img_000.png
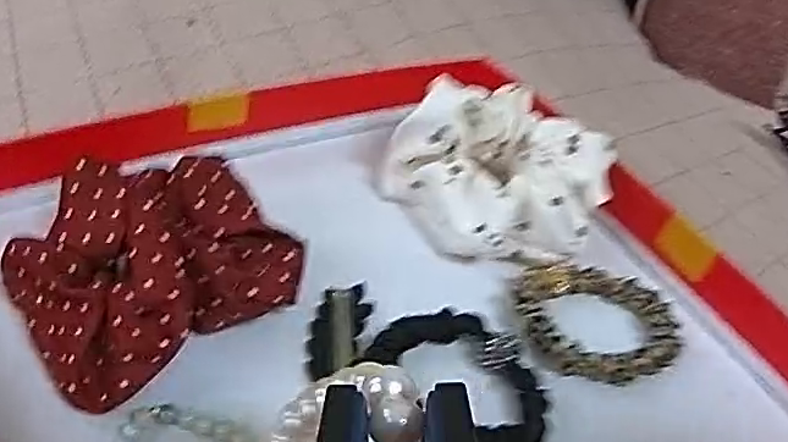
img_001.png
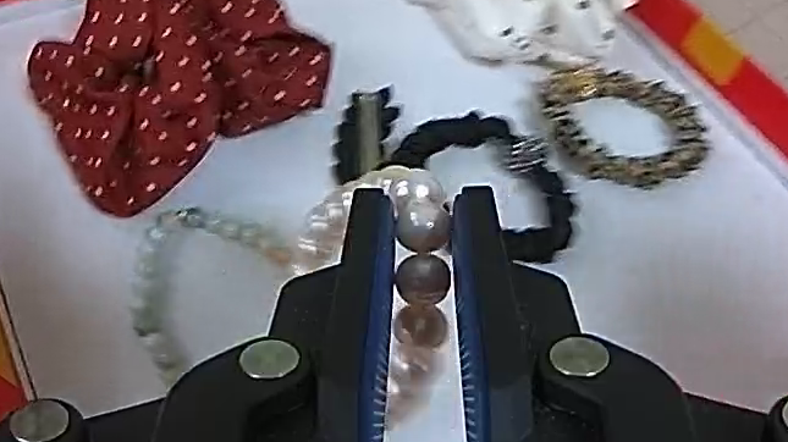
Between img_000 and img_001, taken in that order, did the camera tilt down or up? down
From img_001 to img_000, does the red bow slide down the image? yes
